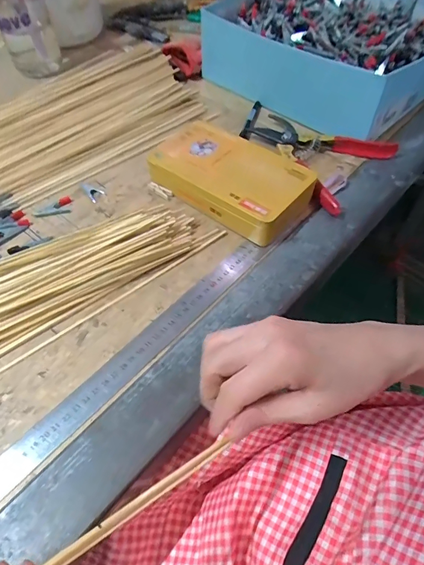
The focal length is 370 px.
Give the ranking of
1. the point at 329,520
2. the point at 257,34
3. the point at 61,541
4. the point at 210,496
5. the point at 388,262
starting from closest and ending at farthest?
1. the point at 61,541
2. the point at 329,520
3. the point at 210,496
4. the point at 257,34
5. the point at 388,262

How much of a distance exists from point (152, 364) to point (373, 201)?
1.079 feet

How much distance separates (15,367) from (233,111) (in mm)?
455

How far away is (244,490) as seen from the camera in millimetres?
322

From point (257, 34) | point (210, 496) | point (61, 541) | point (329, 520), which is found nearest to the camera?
point (61, 541)

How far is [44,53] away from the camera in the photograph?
642 millimetres

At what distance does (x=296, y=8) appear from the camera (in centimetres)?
58.1

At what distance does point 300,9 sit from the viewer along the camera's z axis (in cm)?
57.6

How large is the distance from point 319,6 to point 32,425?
68.5cm

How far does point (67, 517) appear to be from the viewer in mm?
267

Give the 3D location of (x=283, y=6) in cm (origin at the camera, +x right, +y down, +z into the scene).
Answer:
(11.0, -42.2, 57.2)

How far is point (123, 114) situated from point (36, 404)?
42.3cm

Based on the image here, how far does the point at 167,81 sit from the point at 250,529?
0.589m

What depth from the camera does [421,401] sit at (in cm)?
36.3

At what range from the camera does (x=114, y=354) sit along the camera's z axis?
34.3 cm

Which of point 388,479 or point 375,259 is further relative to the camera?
point 375,259

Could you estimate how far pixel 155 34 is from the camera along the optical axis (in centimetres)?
69.2

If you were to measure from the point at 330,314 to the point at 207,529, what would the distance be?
43.22 inches

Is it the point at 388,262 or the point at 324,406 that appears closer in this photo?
the point at 324,406

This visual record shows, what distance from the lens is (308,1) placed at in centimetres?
57.7

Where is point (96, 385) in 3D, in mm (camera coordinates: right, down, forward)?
(-100, 89, 325)

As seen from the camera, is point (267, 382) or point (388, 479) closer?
point (267, 382)

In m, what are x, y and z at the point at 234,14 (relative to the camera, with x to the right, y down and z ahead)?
(0.034, -0.403, 0.563)
